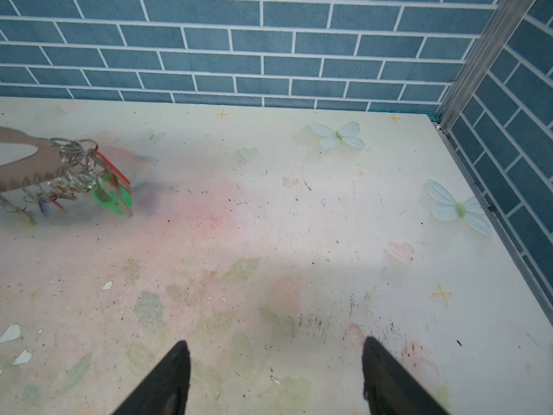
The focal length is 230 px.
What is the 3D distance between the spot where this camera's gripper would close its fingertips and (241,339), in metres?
0.189

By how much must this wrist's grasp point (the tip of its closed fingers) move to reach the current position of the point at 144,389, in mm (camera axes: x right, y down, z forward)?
(-37, -3, -26)

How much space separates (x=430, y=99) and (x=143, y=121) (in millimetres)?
638

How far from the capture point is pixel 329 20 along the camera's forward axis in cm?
44.9

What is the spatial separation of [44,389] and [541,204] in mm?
678

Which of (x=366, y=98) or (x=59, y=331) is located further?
(x=366, y=98)

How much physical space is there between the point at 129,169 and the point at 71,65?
32.1 centimetres

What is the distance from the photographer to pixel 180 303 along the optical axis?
0.911ft

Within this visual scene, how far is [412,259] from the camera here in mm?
325

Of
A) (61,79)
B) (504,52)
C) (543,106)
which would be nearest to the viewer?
(543,106)

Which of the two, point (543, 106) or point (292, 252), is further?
point (543, 106)

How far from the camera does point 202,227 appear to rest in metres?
0.344

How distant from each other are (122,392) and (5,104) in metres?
0.654

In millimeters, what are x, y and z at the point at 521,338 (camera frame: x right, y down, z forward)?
(285, 142, 270)

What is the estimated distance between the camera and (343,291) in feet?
0.969

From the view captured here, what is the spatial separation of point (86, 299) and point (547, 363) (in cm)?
53.3

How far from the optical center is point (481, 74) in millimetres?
484

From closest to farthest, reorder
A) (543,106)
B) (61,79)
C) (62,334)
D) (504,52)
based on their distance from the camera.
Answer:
1. (62,334)
2. (543,106)
3. (504,52)
4. (61,79)

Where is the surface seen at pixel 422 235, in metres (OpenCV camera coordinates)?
(0.216, 0.040, 0.350)

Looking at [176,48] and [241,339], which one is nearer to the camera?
[241,339]

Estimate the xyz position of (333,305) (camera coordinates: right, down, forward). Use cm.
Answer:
(6.9, 11.2, 28.4)

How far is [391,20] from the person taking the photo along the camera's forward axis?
0.447 metres

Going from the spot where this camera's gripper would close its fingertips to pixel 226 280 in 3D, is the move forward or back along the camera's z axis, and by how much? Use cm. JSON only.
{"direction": "forward", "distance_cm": 20.5}

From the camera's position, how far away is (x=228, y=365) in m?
0.242

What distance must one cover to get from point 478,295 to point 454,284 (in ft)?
0.091

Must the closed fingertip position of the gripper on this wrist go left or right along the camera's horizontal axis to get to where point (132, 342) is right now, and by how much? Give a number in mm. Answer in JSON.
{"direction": "left", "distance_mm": 157}

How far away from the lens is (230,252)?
0.321 m
